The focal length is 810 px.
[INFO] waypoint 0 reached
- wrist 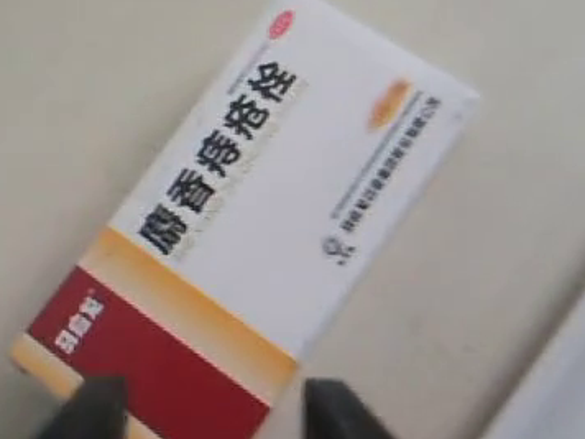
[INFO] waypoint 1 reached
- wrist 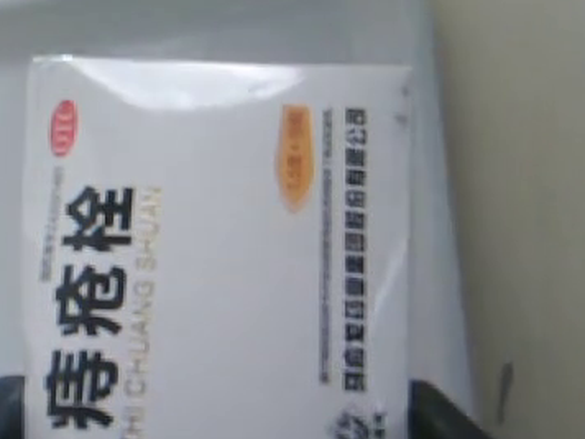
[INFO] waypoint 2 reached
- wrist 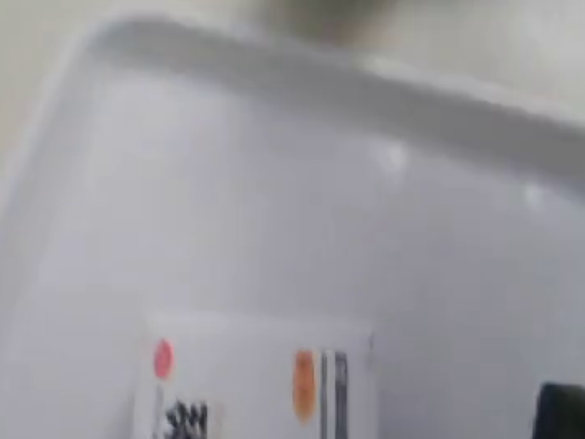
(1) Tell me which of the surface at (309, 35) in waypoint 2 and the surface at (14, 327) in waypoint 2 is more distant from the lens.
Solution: the surface at (309, 35) in waypoint 2
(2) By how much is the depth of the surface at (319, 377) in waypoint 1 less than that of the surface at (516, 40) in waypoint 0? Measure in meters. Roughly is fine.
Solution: 0.14 m
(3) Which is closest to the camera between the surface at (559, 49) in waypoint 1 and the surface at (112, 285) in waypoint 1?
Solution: the surface at (112, 285) in waypoint 1
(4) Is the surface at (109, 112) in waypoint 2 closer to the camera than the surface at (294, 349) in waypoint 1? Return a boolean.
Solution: false
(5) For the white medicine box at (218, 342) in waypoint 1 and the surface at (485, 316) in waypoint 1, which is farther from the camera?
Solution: the surface at (485, 316) in waypoint 1
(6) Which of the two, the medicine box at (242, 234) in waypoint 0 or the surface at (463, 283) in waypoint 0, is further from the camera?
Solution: the surface at (463, 283) in waypoint 0
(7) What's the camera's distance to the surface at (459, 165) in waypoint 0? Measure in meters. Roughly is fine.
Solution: ~0.23 m
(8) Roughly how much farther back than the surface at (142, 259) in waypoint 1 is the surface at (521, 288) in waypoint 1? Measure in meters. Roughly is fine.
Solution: ~0.09 m
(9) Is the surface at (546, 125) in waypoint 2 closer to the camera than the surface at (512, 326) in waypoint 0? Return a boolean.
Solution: false
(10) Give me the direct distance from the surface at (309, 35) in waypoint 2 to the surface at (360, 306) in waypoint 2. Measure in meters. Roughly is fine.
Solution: ~0.09 m
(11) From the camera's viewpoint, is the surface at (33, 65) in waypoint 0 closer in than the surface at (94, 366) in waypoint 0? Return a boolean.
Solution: false
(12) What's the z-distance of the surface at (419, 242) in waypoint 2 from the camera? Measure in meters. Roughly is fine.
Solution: ~0.24 m
